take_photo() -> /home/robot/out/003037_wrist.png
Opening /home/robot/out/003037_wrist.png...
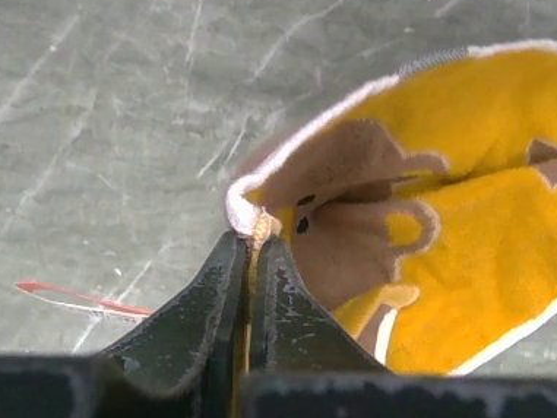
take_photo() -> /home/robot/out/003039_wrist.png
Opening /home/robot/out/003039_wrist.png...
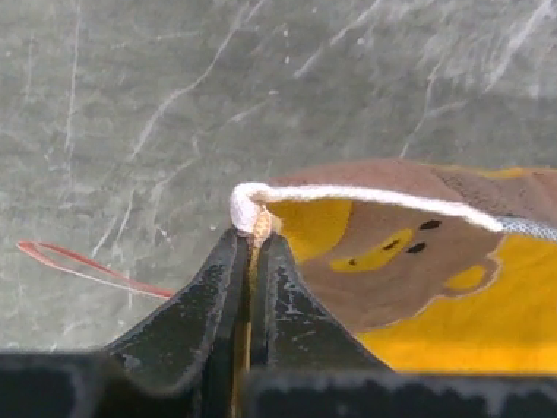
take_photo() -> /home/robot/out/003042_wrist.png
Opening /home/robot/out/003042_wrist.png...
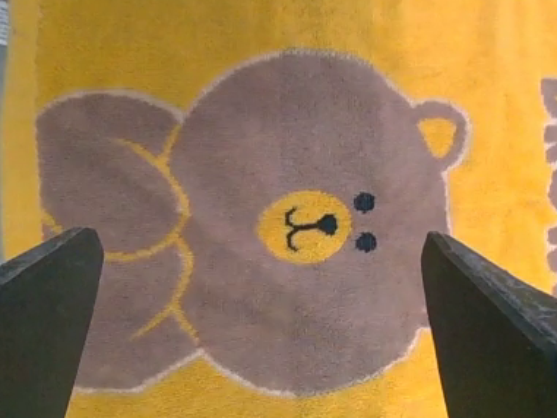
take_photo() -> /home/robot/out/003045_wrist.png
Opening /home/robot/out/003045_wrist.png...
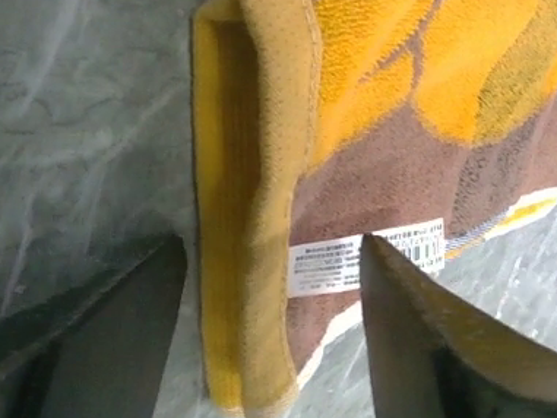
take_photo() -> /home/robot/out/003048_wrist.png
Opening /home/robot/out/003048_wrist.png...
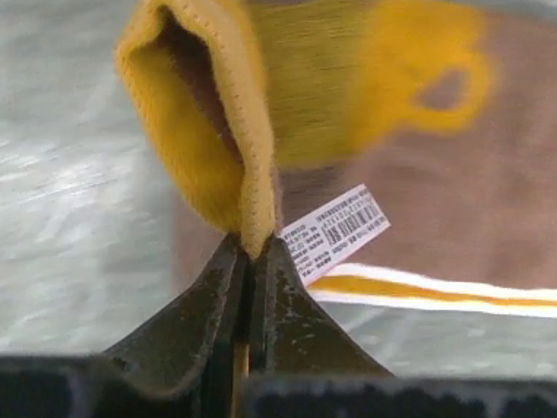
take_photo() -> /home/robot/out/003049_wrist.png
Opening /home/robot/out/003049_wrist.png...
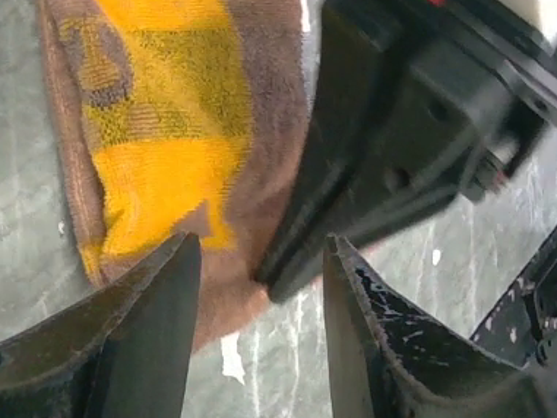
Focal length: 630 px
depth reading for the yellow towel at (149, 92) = 23.4 cm
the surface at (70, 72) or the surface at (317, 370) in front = the surface at (70, 72)
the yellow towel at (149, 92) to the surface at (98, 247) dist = 6.0 cm
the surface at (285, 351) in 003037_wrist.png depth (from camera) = 8.1 cm
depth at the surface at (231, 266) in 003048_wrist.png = 11.6 cm
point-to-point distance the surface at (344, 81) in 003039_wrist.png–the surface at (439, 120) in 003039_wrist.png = 6.4 cm
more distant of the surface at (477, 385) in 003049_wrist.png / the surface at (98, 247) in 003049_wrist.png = the surface at (98, 247) in 003049_wrist.png
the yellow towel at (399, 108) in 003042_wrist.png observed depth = 30.2 cm
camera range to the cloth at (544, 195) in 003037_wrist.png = 31.3 cm
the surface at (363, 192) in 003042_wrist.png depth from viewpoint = 29.9 cm
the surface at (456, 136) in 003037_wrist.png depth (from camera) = 31.7 cm
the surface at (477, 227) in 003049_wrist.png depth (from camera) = 45.1 cm
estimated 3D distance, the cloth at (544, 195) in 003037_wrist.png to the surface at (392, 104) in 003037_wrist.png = 8.8 cm
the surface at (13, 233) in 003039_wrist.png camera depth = 32.9 cm
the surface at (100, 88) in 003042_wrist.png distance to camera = 24.9 cm
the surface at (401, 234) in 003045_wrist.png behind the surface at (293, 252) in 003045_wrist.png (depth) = 4.6 cm
